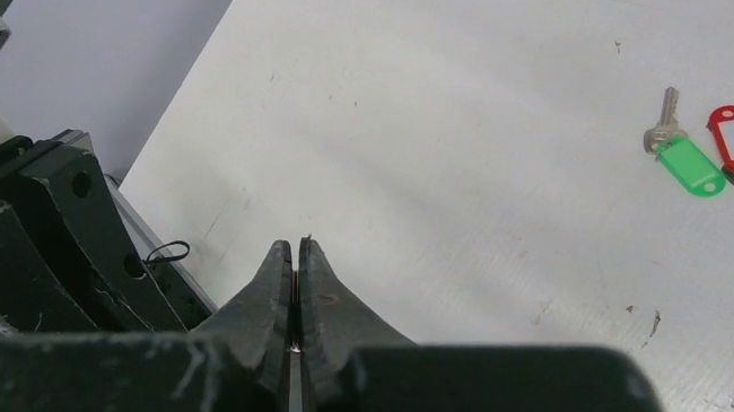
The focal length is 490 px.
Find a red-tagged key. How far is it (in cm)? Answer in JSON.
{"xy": [731, 124], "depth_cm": 32.8}
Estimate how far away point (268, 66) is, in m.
0.614
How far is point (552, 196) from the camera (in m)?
0.383
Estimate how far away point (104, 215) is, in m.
0.161
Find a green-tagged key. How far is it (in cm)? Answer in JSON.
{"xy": [688, 164], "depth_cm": 33.5}
